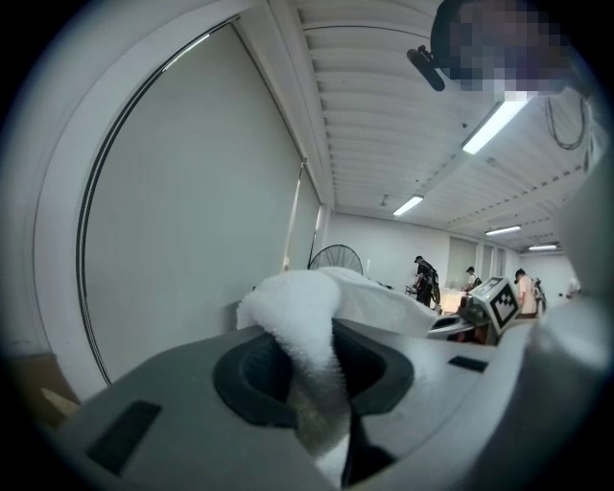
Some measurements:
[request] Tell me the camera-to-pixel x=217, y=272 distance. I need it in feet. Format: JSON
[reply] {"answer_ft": 2.6}
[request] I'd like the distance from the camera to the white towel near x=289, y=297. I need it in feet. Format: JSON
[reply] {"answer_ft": 0.3}
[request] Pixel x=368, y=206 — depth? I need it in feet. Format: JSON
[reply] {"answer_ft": 13.2}
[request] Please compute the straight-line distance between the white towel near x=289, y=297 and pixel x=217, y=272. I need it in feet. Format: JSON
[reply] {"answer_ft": 3.0}
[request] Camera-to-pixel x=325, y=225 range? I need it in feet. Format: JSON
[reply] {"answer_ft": 12.9}
